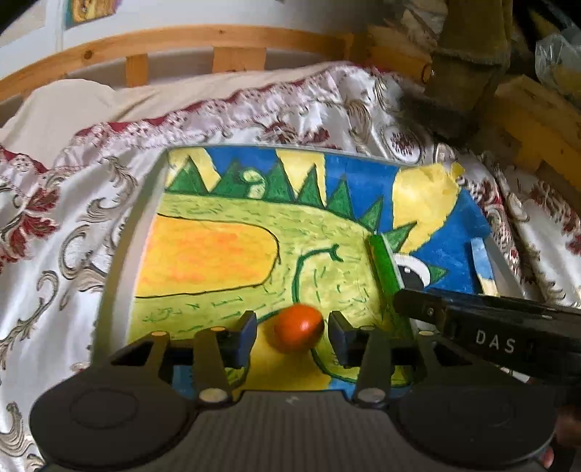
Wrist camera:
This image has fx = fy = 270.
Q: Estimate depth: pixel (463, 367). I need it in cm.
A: 6.3
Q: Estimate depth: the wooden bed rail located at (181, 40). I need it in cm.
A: 38.1
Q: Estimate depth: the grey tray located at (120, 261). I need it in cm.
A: 16.7
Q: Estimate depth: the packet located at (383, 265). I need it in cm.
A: 22.0
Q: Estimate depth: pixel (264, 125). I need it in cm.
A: 38.8
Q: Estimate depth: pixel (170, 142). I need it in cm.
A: 35.5
